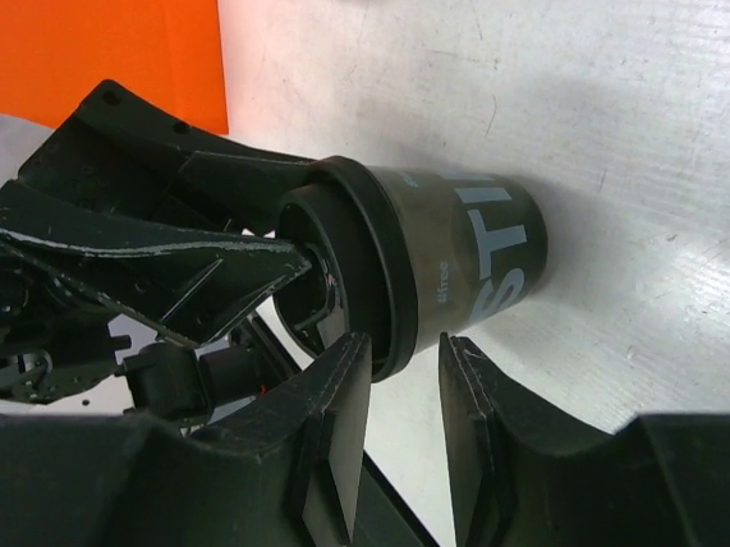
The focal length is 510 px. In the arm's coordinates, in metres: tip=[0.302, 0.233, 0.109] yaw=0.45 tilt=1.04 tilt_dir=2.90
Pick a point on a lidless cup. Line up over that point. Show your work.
Lidless cup: pixel (425, 253)
Where the gripper would land: (602, 260)
Gap right in the image ≈ -0.017 m
Gap up in the image ≈ 0.014 m
Image right, in the arm's axes = (cos(yaw), sin(yaw)) = (cos(0.45), sin(0.45)) = (0.900, 0.435)
Image up, in the arm's axes = (-sin(yaw), cos(yaw)) = (-0.435, 0.900)
Move = gap right × image right + gap up × image up = -0.017 × (0.900, 0.435) + 0.014 × (-0.435, 0.900) = (-0.021, 0.005) m
Goal = tip + move = (0.302, 0.233) + (-0.021, 0.005) = (0.281, 0.238) m
Length of the move = √((-0.021)² + 0.005²) = 0.022 m
Already lined up (within 0.02 m)? 0.022 ≥ 0.02, so no
